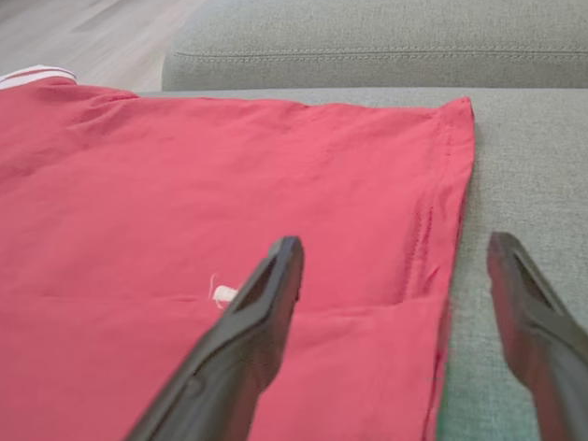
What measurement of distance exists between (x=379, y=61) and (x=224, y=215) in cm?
28.3

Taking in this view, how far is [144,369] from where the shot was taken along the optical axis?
165mm

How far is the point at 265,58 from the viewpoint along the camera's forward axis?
473 mm

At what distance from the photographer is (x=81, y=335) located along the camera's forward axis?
181 mm

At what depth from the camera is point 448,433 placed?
0.417 ft

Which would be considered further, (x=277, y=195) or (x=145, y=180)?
(x=145, y=180)

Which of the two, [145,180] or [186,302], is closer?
[186,302]

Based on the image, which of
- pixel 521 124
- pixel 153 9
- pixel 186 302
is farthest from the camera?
pixel 153 9

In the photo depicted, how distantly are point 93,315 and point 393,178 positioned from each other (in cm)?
13.4

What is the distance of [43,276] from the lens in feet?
0.691

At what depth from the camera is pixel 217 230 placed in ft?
0.691

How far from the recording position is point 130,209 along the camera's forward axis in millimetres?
234

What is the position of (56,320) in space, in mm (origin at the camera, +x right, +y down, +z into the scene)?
(-86, 37, 190)

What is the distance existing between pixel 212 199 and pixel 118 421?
0.104 metres

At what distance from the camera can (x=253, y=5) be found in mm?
516

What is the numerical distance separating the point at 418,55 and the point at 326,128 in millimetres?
210

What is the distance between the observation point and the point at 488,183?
199 millimetres

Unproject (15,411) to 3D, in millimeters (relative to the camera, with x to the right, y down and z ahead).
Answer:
(-88, 61, 166)

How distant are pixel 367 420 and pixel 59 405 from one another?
0.330ft

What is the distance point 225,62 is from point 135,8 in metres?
1.525

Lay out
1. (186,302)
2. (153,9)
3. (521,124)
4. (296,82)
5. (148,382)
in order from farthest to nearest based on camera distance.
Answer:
(153,9)
(296,82)
(521,124)
(186,302)
(148,382)

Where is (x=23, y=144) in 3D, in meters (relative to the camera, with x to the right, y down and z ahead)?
(-0.151, -0.044, 0.293)

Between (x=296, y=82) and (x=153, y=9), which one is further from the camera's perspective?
(x=153, y=9)
